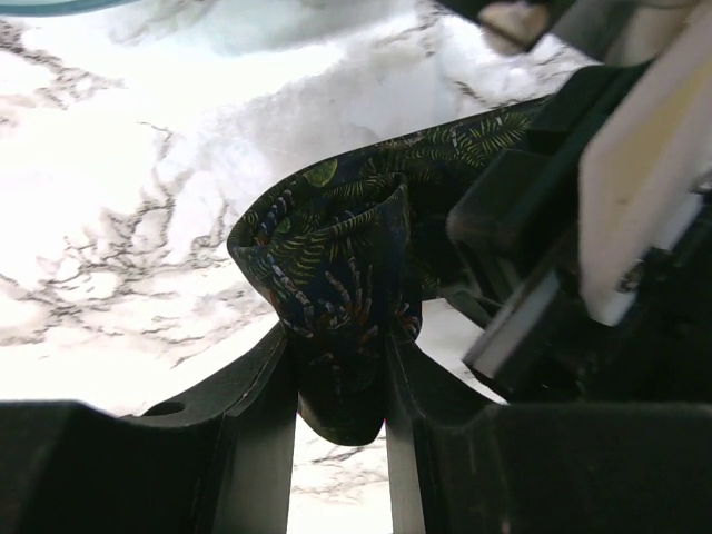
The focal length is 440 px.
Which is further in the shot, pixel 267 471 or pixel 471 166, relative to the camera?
pixel 471 166

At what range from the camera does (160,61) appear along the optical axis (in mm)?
167

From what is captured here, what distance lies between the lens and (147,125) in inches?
6.94

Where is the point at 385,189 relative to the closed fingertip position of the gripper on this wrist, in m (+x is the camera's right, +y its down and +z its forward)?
(0.016, -0.049, 0.010)

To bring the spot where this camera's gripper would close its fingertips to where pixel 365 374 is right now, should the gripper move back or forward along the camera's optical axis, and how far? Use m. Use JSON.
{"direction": "back", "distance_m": 0.028}

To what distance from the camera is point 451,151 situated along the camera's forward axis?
0.13 m

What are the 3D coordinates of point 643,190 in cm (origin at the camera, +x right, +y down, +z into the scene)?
(4.2, -1.2, 6.4)

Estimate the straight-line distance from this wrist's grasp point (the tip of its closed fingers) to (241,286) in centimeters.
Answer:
7.3

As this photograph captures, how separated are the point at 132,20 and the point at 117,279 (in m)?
0.11

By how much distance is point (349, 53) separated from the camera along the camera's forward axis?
0.17m

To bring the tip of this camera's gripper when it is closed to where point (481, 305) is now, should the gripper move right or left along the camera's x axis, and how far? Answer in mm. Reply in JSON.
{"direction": "right", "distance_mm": 51}

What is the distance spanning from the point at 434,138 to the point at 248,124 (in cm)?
8.1

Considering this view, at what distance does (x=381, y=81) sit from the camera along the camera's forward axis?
0.558 ft

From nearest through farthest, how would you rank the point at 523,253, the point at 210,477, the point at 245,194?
the point at 210,477 → the point at 523,253 → the point at 245,194

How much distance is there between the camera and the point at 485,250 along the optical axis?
80mm

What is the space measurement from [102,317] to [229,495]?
0.18 meters

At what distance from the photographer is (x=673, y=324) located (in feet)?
0.24

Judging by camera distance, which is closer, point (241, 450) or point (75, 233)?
point (241, 450)

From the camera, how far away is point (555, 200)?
0.07m

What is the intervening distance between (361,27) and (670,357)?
148 mm

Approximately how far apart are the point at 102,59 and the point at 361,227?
135mm

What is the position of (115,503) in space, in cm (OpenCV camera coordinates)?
(-2.2, 2.1, 3.8)

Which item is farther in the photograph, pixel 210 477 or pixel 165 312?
pixel 165 312

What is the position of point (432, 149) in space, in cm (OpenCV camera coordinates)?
(2.3, -3.9, 13.9)

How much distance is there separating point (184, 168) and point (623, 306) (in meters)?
0.17

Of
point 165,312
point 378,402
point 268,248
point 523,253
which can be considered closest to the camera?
point 523,253

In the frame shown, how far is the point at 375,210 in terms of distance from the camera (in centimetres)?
11.6
